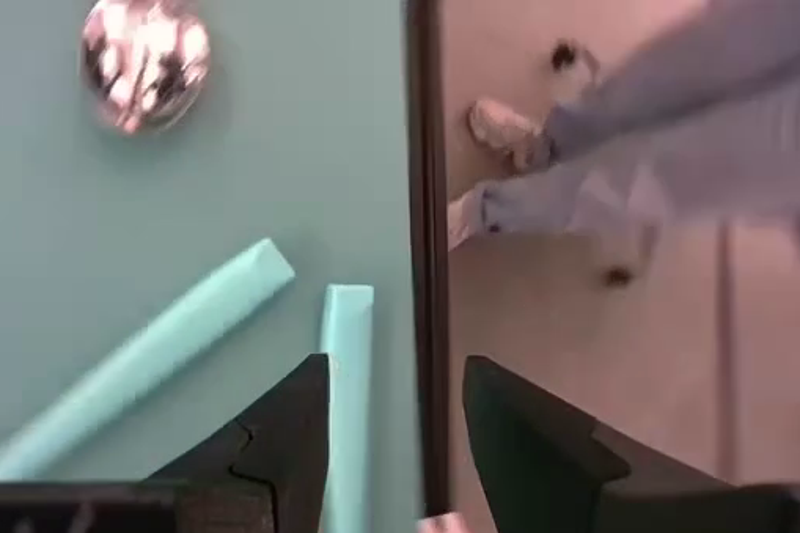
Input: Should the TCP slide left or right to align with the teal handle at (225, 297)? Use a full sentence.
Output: Relative to my fingers, the teal handle at (225, 297) is on my left.
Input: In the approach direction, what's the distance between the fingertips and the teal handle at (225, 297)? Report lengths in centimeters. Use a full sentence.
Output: In the pointing direction, the distance still to close between the jaws and the teal handle at (225, 297) is 7.1 cm.
